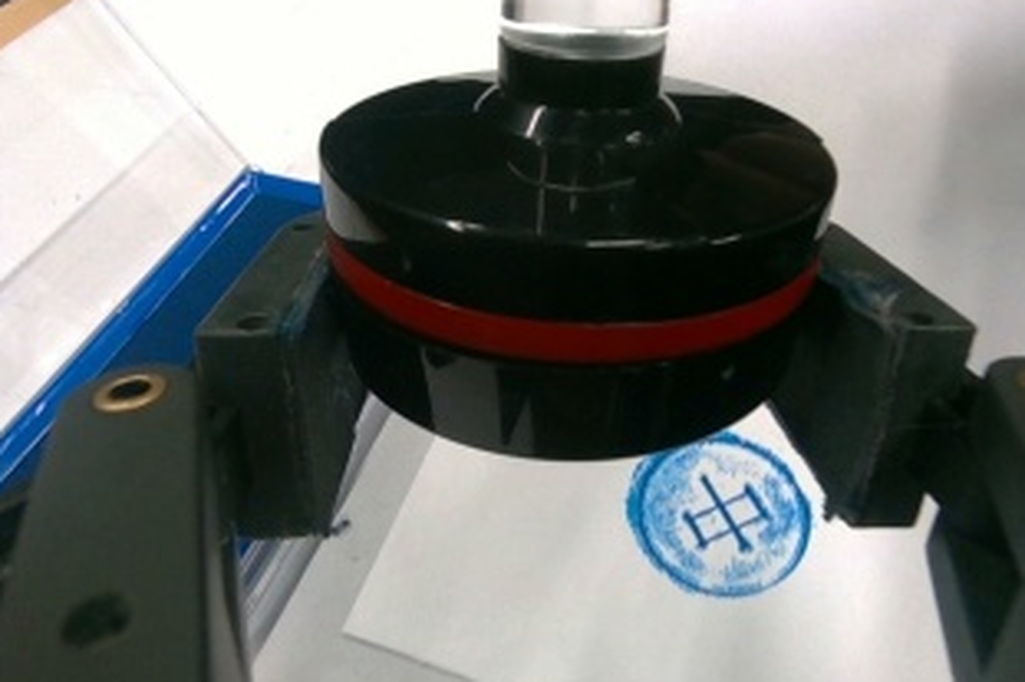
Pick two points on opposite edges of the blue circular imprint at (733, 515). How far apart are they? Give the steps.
Physical size: about 4.1 cm
Edge pixels: (640, 545), (803, 493)
Size in the image = sqrt((803 - 640)^2 + (545 - 493)^2) = 171 px
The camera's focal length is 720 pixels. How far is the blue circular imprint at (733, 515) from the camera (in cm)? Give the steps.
Distance from the camera = focal length * physical size / size in the image = 720 * 4.1 / 171 = 17.3 cm
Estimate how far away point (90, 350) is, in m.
0.21
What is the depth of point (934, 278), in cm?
20.6
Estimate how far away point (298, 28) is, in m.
0.35
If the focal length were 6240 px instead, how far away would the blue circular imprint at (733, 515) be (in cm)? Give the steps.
Distance from the camera = focal length * physical size / size in the image = 6240 * 4.1 / 171 = 149.6 cm
